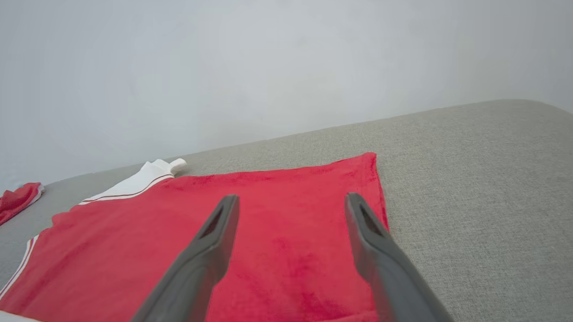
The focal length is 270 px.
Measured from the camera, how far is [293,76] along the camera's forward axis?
582mm

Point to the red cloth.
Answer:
(280, 234)

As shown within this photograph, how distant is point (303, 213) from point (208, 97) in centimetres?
45.8

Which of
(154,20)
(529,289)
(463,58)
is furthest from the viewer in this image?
(154,20)

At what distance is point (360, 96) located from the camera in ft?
1.90

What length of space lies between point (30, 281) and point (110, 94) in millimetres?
496

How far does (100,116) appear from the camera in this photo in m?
0.69

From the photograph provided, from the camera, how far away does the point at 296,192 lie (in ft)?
0.97

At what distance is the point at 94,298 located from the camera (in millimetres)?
240

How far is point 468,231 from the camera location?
19.9 centimetres

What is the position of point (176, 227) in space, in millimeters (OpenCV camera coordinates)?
(-123, 74, 297)

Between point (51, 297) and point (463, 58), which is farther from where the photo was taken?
point (463, 58)

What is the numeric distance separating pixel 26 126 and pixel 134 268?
2.463 feet

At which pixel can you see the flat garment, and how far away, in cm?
(301, 232), 24.1 cm

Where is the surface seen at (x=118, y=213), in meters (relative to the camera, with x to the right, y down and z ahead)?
(-0.223, 0.069, 0.355)

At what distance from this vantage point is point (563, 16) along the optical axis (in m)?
0.46

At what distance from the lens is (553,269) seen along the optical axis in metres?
0.16

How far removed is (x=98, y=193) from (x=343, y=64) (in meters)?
0.50

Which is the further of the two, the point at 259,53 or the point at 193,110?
the point at 193,110
